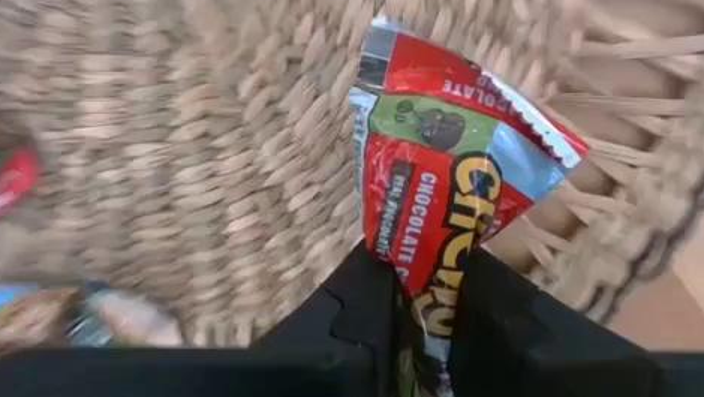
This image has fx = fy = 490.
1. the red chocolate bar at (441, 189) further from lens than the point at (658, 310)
no
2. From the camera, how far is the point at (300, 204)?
About 144 mm from the camera.
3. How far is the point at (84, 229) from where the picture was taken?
I'd estimate 154 mm.
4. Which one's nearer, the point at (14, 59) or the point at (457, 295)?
That would be the point at (457, 295).
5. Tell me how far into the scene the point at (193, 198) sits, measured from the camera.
146 mm, roughly.
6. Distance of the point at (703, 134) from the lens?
Maybe 130 mm.
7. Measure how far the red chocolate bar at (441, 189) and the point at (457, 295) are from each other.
They're about 19 mm apart.
